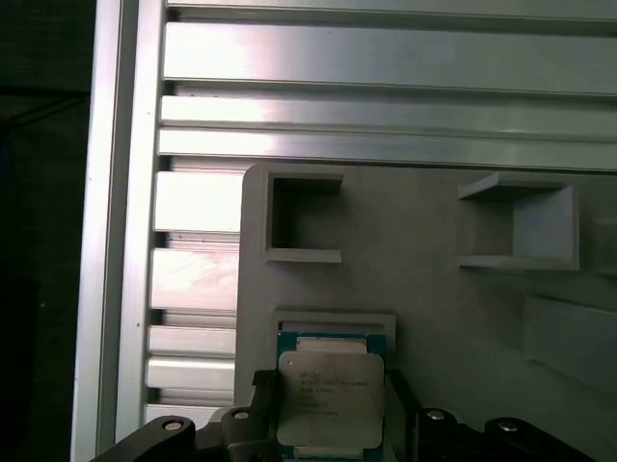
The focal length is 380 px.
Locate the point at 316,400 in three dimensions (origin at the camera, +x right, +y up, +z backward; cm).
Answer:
(0.4, -6.6, -15.1)

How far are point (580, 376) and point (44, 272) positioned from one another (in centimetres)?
121.3

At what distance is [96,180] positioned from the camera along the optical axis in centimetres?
19.7

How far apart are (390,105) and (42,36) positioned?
4.217 feet

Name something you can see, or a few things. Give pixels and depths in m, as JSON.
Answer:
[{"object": "cpu", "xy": [330, 395], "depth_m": 0.151}]

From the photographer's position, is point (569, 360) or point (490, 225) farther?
point (490, 225)

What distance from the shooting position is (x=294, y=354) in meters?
0.152

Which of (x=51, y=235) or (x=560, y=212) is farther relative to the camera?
(x=51, y=235)

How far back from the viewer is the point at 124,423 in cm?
19.3

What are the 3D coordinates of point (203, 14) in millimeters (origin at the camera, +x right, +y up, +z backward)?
(-55, 118, -204)

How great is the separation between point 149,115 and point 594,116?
0.233 m

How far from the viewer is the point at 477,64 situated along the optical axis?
0.199 metres

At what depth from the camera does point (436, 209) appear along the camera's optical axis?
189mm

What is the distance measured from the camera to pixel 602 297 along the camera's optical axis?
0.616 feet

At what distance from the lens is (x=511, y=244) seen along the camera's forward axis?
188mm

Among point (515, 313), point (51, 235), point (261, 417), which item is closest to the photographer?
point (261, 417)

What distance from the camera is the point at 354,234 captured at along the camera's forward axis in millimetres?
189

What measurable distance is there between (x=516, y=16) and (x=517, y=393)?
0.634 feet
